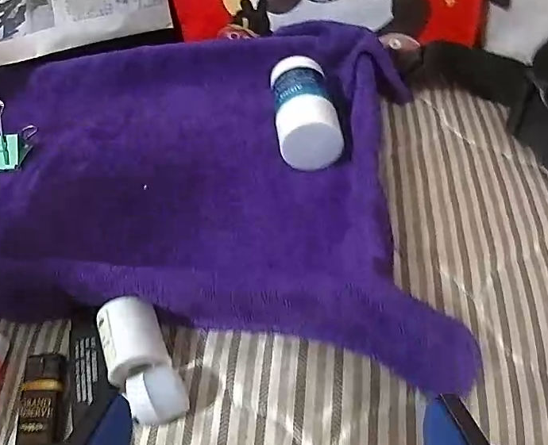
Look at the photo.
> what depth is the blue label at pixel <301, 85> at
I need it in centimeters.
28.3 centimetres
> what depth is the green binder clip at pixel <2, 150> at
I need it in centimeters.
32.6 centimetres
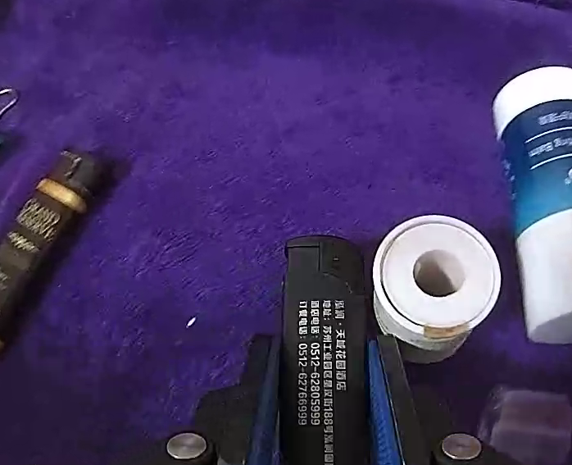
> what depth is the point at <2, 144> at
I need it in centimeters.
19.3 centimetres
> what depth is the black lighter at pixel <324, 386> at
I need it in centimeters.
11.4 centimetres
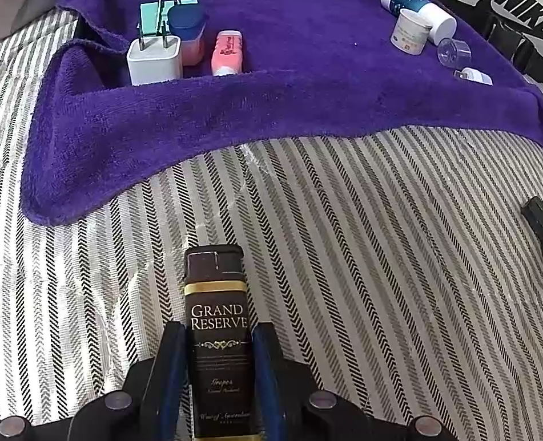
> what depth is the binder clip at pixel <162, 3> at
I need it in centimeters.
20.7 centimetres
> what depth is the purple towel at pixel <281, 89> at
I need it in centimeters.
15.4 centimetres
